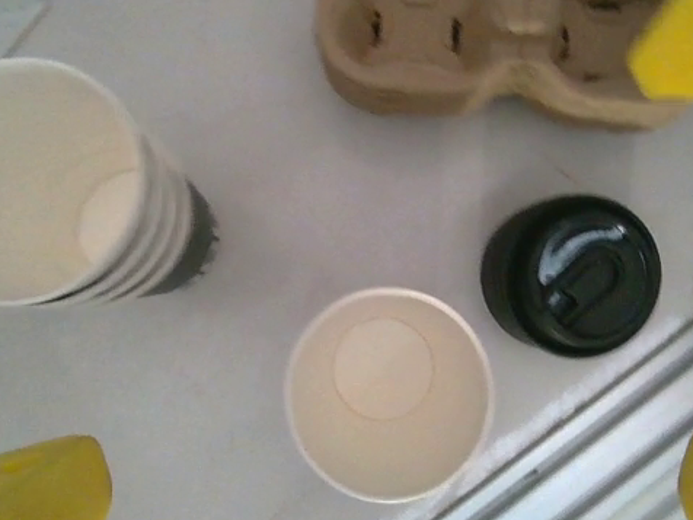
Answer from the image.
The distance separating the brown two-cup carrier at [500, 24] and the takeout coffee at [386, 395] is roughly 21.4 cm.
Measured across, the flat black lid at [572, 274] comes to 7.9 cm.
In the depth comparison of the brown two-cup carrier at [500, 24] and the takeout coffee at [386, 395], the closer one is the brown two-cup carrier.
